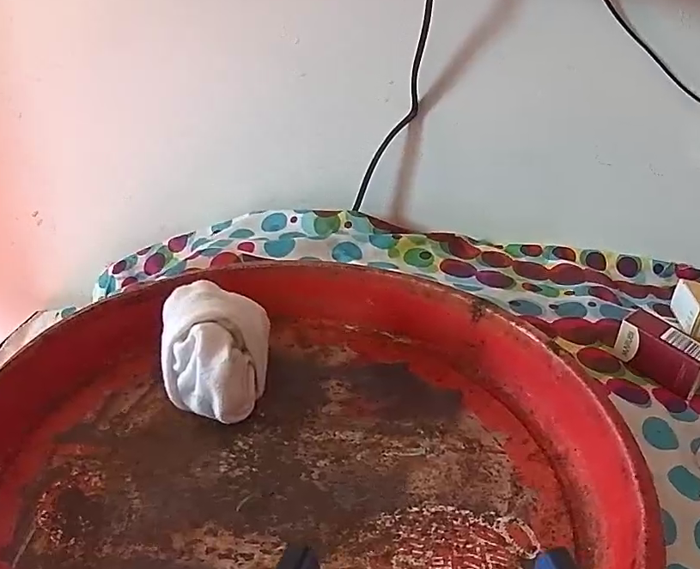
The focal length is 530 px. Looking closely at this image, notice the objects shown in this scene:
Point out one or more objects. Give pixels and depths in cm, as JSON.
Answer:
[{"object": "rolled white sock", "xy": [216, 351], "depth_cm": 23.8}, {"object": "rusty red tray", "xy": [615, 424], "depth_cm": 20.1}]

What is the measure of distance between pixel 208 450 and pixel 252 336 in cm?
6.2

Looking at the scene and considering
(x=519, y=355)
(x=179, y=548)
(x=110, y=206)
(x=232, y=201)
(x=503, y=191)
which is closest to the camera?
(x=179, y=548)

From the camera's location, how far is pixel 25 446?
0.789ft

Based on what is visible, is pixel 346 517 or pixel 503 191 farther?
pixel 503 191

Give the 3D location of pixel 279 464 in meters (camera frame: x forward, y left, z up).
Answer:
(0.234, 0.034, -0.082)

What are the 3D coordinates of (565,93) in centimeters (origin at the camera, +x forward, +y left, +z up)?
(39.9, -17.0, 16.9)

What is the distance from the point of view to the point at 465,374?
0.963 feet

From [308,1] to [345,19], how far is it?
0.127ft

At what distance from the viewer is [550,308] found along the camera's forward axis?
374 mm

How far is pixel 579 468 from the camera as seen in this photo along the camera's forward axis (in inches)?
8.61

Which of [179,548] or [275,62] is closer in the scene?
[179,548]

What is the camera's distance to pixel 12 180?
1.975 ft

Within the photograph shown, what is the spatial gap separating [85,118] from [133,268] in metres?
0.193

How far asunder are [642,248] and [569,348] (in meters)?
0.178

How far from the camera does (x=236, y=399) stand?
244 mm

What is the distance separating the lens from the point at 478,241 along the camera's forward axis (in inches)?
18.64

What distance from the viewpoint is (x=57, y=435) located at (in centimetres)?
24.8
